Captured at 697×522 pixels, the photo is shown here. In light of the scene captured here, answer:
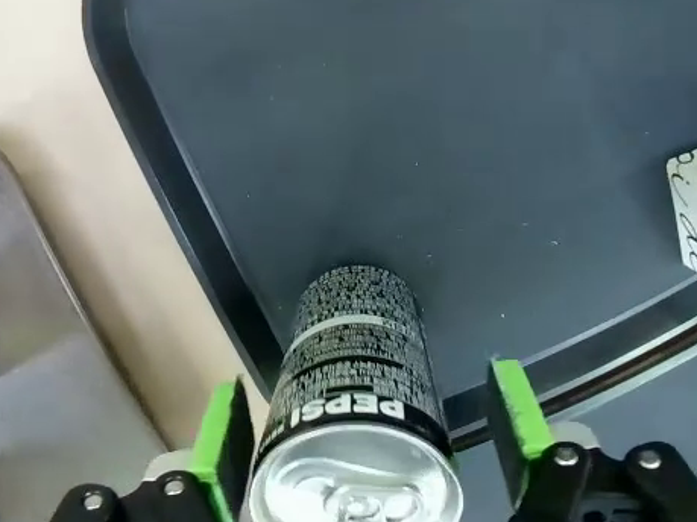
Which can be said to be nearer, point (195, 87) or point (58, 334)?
point (195, 87)

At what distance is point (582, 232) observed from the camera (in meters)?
0.221

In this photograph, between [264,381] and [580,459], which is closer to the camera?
[580,459]

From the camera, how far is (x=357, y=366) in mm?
139

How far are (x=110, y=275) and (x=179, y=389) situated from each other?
6.3 cm

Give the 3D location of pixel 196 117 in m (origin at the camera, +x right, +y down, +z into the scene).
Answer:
(-0.059, -0.056, 0.205)

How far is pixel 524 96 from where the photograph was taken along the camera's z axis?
0.203 meters

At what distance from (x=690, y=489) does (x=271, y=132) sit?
18.2 cm

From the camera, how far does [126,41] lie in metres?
0.195

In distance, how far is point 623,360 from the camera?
0.242 metres

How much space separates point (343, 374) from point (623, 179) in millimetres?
155

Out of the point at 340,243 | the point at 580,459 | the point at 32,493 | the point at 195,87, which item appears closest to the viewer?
the point at 580,459

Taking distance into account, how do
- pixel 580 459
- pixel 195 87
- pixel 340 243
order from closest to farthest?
pixel 580 459
pixel 195 87
pixel 340 243

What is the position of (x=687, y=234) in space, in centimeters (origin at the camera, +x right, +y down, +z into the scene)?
(15.1, -1.0, 21.3)

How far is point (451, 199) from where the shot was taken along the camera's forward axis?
0.217 meters

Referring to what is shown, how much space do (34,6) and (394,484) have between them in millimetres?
227

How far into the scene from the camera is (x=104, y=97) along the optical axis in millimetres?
204

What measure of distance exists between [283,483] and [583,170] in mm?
170

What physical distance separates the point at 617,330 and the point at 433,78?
14.3cm

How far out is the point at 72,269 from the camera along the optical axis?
0.743ft

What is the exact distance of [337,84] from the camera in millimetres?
202

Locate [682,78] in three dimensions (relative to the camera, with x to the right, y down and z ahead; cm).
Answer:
(14.6, -7.7, 19.9)
